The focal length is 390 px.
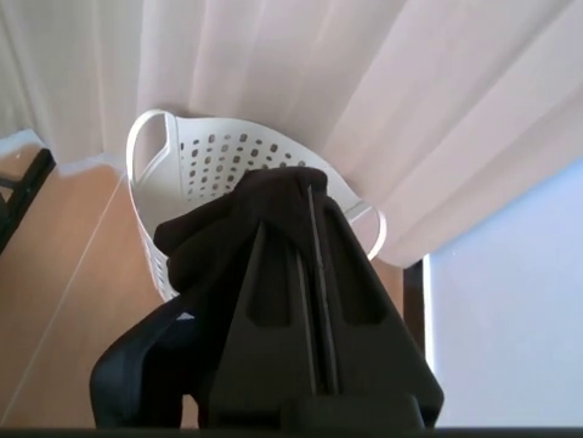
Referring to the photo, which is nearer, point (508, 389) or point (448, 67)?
point (448, 67)

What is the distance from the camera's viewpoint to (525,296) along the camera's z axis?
0.758m

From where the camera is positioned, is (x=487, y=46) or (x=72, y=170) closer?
(x=487, y=46)

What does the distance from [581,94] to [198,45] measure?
0.613m

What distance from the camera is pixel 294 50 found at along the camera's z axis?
0.652 meters

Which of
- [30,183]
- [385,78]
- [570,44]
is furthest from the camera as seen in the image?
[30,183]

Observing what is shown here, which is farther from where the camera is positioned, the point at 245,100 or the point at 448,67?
the point at 245,100

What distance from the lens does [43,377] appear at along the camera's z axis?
0.745 m

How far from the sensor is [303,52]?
25.72 inches

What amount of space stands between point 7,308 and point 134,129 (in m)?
0.502

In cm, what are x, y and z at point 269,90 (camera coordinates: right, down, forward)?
(-4.2, -24.0, 73.7)

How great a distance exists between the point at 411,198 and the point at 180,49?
1.863 ft

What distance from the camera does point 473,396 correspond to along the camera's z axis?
81.1 centimetres

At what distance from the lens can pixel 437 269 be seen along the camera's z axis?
105.5 centimetres

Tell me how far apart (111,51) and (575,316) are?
0.931 m

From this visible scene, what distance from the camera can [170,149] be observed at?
2.434ft

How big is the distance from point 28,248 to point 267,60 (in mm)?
671

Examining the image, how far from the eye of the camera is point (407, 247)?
1.059 metres

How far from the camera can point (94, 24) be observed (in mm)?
710

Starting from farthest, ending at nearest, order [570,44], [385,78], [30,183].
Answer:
1. [30,183]
2. [385,78]
3. [570,44]

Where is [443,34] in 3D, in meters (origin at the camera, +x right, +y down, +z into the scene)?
(0.218, -0.264, 0.575)

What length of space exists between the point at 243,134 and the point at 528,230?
1.975 ft

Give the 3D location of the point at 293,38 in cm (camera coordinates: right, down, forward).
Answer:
(0.3, -29.0, 63.3)
